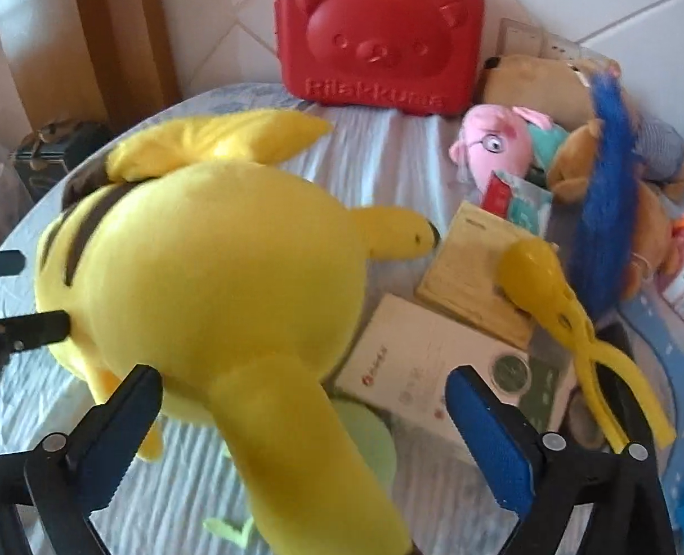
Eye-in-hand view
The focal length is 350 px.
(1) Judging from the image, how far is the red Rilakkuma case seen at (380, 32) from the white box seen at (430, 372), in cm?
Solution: 40 cm
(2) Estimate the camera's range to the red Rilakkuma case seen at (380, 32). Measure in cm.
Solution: 36 cm
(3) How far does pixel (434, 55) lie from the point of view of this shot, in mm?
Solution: 381 mm
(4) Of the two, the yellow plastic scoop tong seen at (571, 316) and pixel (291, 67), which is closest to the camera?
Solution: the yellow plastic scoop tong seen at (571, 316)
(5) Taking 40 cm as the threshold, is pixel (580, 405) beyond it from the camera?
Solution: nope
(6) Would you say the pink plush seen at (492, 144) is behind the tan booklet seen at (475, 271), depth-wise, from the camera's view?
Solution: yep
